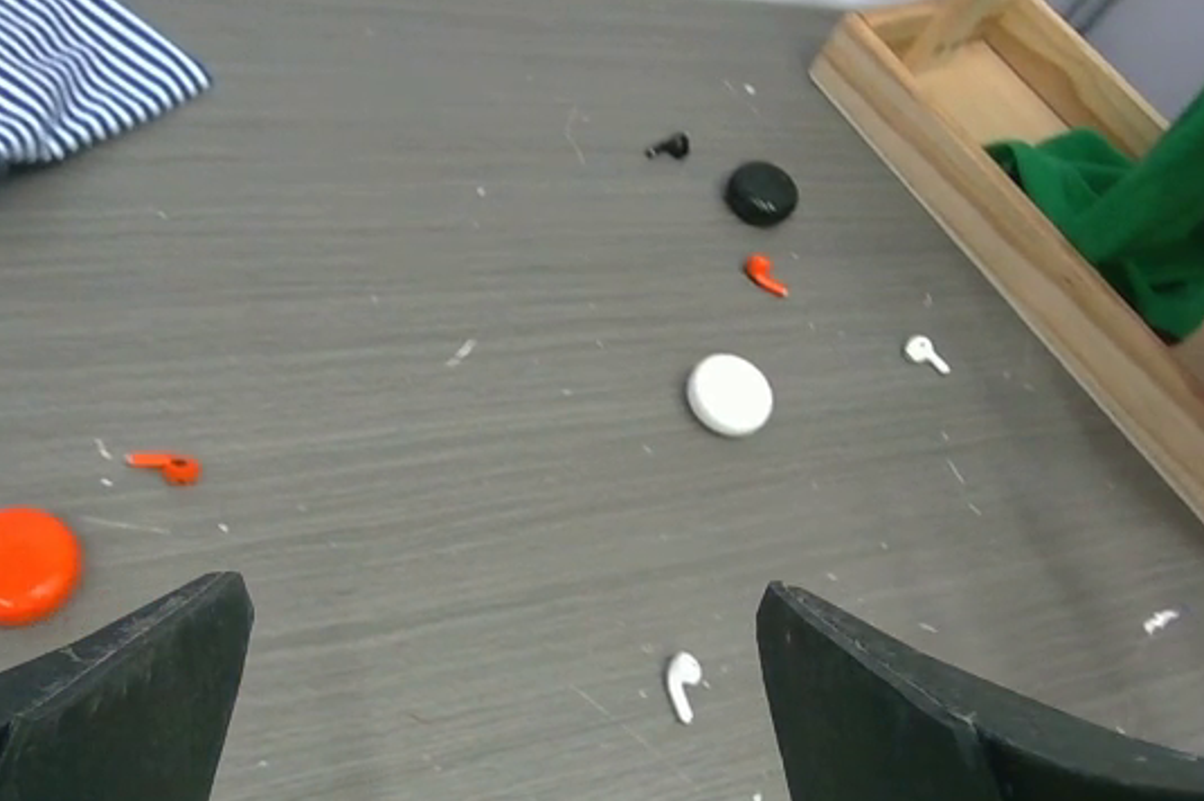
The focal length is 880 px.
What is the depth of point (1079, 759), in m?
0.073
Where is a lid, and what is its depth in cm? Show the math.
Position in the image: (14, 559)
Edges: (13, 507), (13, 624)
Apparent size = 624 − 507 = 117 px
Physical size ≈ 4.9 cm
Depth = focal length × physical size / apparent size = 880 × 4.9 / 117 = 36.9 cm
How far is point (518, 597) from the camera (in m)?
0.423
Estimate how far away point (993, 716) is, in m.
0.087
